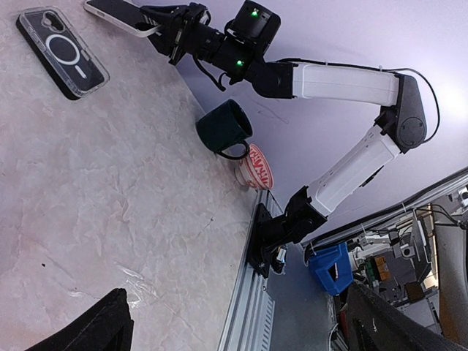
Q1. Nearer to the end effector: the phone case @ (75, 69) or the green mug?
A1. phone case

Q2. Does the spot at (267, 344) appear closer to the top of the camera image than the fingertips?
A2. no

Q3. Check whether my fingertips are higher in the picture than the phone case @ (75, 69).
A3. no

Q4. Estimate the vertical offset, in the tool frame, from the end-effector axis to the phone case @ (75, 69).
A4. 9.1 cm up

